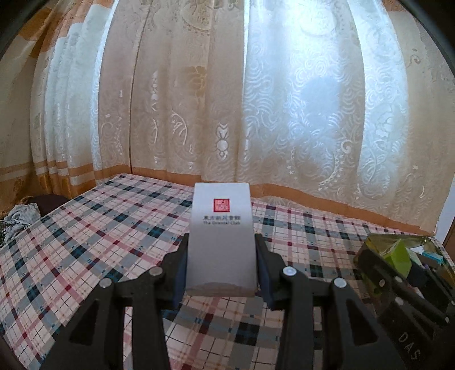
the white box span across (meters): 0.040
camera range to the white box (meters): 0.099
